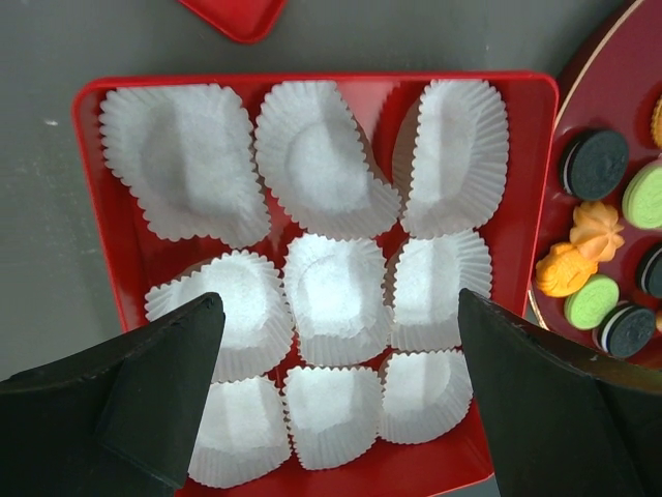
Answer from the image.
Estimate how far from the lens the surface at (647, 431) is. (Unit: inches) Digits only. 2
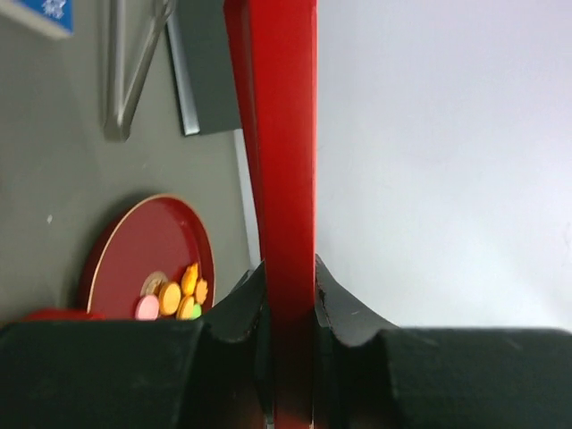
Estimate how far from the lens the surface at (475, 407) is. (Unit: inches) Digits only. 1
